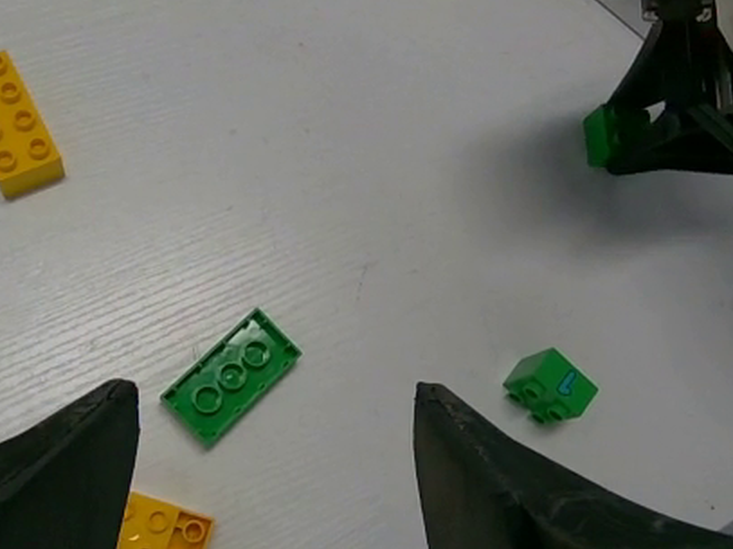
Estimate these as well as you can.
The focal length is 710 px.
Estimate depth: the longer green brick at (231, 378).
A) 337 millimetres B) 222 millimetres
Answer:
A
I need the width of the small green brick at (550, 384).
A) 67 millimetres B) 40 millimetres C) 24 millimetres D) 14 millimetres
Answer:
B
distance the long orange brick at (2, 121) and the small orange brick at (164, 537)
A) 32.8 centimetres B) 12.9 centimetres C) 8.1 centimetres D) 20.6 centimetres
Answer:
D
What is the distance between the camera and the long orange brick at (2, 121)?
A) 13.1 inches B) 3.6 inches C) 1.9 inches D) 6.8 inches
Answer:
A
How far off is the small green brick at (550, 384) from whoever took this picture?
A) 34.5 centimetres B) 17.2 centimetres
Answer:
A
